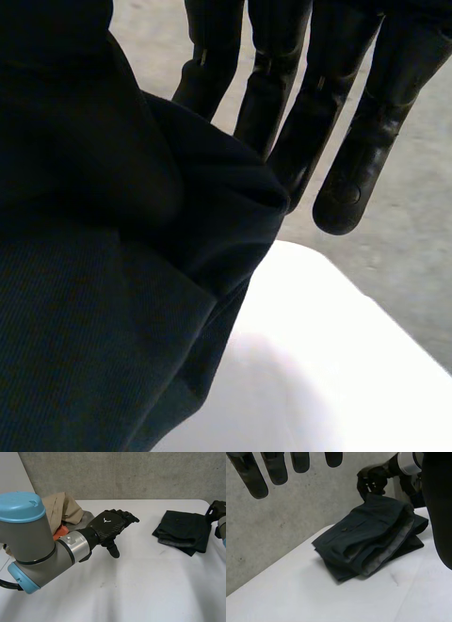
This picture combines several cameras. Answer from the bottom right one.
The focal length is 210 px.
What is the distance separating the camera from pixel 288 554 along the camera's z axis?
80.3 cm

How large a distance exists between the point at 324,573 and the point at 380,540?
0.169m

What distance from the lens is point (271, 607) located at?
0.454m

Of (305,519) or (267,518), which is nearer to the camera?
(267,518)

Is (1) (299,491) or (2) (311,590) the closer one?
(2) (311,590)

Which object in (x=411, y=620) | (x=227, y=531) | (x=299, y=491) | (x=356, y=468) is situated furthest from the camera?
(x=356, y=468)

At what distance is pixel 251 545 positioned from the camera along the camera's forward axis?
0.707 metres

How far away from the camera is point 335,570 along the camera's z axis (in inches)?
18.51

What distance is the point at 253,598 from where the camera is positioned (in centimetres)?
53.2

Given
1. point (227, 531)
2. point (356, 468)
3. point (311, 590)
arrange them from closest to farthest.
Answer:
point (311, 590)
point (227, 531)
point (356, 468)

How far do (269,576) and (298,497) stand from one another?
37.9 centimetres

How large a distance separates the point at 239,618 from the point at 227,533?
0.979ft

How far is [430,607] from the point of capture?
11.51 inches

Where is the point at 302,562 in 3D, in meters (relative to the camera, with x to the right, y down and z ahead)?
(-0.116, 0.082, 0.647)

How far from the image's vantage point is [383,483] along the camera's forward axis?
1.738ft

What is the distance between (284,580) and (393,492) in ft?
4.320

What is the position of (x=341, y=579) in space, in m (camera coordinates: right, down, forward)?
(0.005, 0.094, 0.455)

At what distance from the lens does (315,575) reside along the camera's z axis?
52.5cm

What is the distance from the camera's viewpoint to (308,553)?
0.716 meters

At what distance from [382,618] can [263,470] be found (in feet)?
2.245

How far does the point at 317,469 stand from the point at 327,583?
0.687 m

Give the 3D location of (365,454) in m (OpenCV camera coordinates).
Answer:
(0.174, -0.541, 1.363)

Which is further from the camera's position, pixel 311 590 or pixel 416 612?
pixel 311 590
